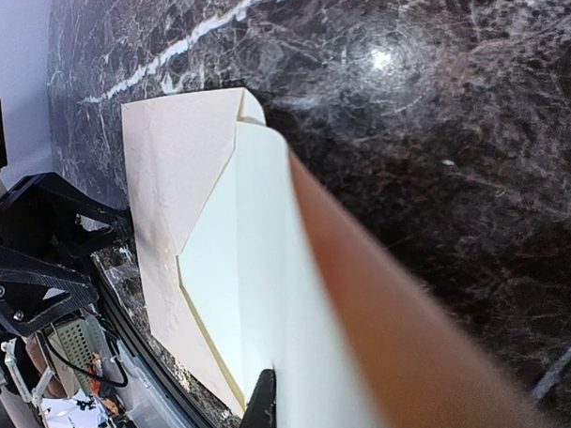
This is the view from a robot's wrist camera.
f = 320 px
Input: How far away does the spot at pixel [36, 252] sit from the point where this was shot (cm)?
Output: 17.6 cm
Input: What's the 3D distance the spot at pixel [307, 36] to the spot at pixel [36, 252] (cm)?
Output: 21.8 cm
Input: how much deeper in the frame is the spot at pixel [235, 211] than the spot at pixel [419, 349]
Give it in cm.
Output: 4.1 cm
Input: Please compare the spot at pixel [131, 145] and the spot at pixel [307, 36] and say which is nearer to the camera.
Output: the spot at pixel [307, 36]
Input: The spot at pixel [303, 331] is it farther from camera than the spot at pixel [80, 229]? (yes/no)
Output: no
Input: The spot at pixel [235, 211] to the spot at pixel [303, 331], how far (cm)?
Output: 4.4 cm
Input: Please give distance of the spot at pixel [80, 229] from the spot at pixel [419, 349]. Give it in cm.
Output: 22.8 cm
